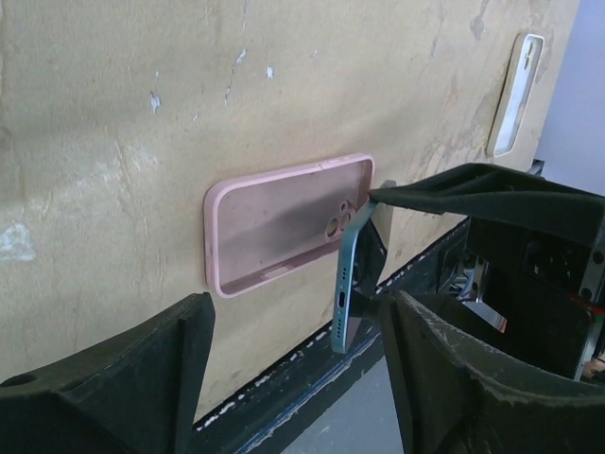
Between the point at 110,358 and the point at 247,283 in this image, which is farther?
the point at 247,283

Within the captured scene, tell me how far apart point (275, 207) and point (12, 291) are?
0.147 metres

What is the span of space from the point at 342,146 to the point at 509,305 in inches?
6.23

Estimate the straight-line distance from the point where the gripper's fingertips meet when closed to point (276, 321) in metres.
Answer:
0.183

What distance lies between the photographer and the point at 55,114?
0.164 metres

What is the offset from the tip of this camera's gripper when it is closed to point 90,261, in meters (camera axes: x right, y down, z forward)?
(-0.099, -0.010, 0.048)

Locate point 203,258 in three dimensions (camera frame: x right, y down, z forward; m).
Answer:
(-0.059, 0.019, 0.246)

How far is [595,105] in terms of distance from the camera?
657mm

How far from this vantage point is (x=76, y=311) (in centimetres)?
20.0

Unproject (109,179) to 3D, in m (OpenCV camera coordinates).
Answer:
(-0.088, -0.022, 0.189)

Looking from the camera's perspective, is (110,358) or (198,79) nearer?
(110,358)

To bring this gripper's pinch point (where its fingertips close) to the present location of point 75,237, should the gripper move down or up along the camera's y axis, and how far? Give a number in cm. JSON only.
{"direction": "up", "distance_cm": 2.1}

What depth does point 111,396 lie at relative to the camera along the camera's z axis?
3.05 inches

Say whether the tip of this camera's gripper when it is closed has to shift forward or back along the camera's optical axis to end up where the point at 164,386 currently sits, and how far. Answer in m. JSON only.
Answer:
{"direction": "back", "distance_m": 0.047}

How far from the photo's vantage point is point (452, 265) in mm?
546

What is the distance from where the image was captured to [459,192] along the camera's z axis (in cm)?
23.3

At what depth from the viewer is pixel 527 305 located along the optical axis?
22.8 cm

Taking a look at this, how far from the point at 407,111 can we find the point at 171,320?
0.301 meters

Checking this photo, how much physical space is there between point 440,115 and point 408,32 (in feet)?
0.363

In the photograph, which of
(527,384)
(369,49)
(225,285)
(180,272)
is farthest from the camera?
(369,49)

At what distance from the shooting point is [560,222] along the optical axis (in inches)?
7.39

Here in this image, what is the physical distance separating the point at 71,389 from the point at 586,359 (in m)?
0.228

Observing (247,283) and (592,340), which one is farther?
(247,283)

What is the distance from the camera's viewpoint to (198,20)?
192mm

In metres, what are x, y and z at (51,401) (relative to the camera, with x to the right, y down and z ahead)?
(-0.037, 0.026, 0.061)

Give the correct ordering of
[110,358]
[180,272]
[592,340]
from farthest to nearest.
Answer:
[180,272]
[592,340]
[110,358]

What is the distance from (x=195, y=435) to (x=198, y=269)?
137 mm
